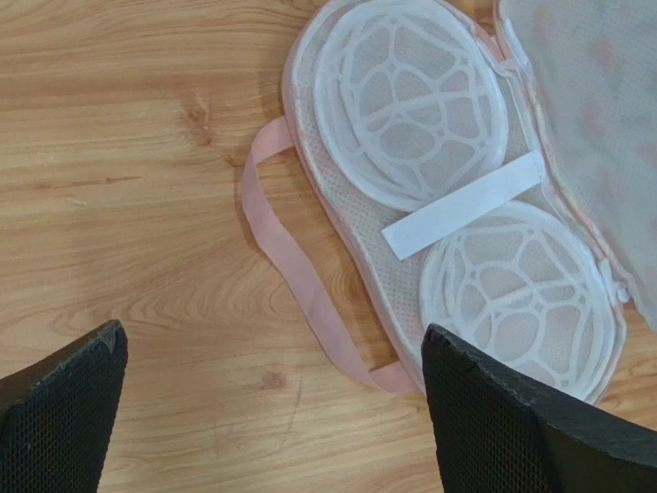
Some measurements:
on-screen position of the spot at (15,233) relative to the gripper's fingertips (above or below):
Above.
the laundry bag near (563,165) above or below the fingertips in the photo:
Above.
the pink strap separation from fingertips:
25 centimetres.
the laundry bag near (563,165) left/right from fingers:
Right by 22 centimetres.
